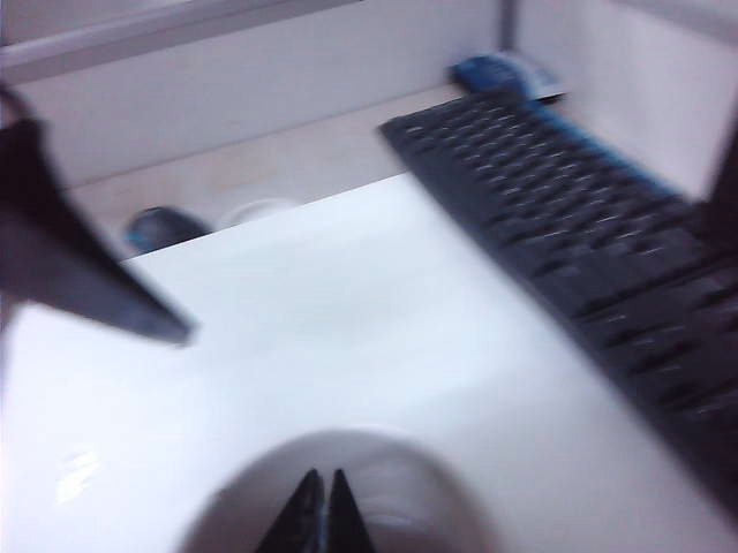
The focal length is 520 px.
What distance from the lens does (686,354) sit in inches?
10.47

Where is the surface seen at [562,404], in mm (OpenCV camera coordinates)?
(100, 70, 283)

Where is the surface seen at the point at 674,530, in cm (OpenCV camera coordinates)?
(13.2, 11.3, 23.2)

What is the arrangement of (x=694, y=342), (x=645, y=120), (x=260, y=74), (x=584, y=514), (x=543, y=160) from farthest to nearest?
(x=260, y=74)
(x=645, y=120)
(x=543, y=160)
(x=694, y=342)
(x=584, y=514)

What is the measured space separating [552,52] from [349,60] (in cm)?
24.2

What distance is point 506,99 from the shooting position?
1.639 ft

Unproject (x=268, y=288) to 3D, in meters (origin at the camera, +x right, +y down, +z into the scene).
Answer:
(-0.078, 0.010, 0.380)

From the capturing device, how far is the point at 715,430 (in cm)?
23.5

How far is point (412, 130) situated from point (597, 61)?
231mm

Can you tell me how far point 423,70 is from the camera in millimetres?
691

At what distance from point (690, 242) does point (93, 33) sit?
582 mm

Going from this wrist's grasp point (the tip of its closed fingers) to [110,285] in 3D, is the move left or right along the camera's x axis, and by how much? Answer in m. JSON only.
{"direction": "left", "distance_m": 0.076}

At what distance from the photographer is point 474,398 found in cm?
29.3

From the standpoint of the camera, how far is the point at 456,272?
367 mm

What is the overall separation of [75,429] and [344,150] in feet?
1.363

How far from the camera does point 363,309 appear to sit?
0.353 metres

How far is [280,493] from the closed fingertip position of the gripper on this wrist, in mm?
190

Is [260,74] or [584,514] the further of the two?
[260,74]

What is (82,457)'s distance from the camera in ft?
0.968

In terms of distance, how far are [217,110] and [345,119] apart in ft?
0.517

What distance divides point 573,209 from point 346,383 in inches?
7.75

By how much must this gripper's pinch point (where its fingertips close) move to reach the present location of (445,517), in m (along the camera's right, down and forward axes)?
(0.042, 0.077, 0.152)

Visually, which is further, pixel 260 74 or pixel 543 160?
pixel 260 74

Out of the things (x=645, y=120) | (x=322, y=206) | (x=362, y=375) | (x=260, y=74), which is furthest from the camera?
(x=260, y=74)

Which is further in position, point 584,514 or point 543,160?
point 543,160

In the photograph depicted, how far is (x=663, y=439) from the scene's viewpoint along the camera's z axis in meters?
0.248

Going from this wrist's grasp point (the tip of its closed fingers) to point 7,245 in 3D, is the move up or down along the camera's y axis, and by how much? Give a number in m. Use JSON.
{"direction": "up", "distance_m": 0.046}
